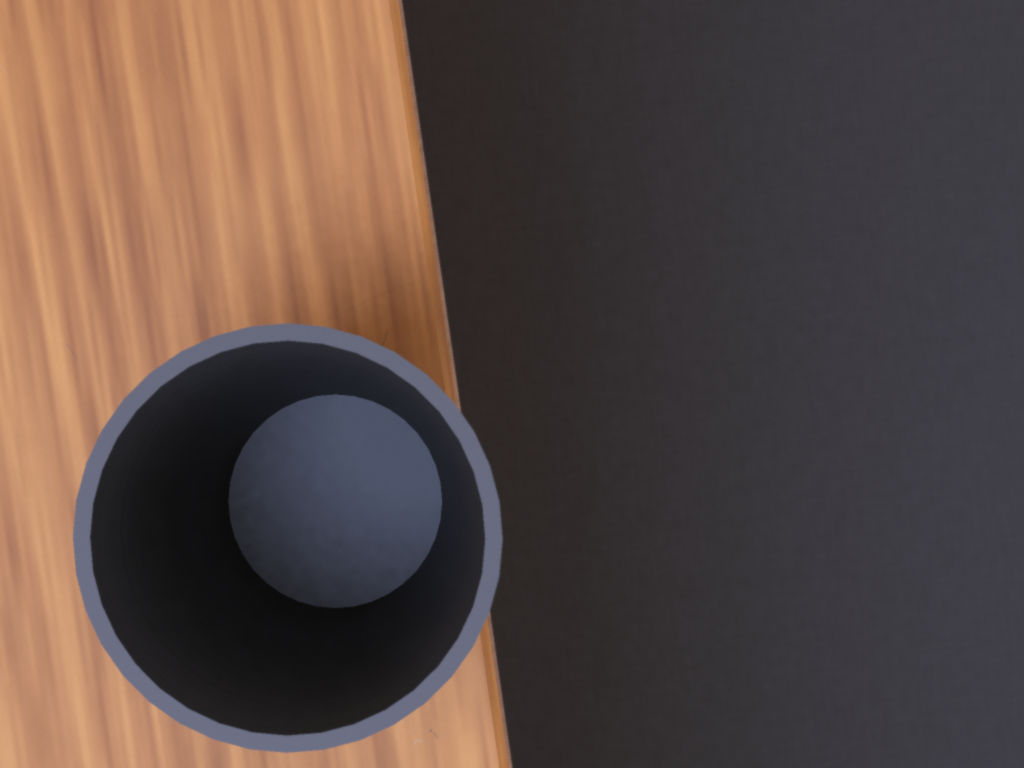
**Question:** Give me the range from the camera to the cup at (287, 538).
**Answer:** 530 mm.

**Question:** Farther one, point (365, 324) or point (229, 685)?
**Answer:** Point (365, 324).

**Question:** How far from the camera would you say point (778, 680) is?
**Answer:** 1242 mm.

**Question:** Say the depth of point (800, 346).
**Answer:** 1239 mm.

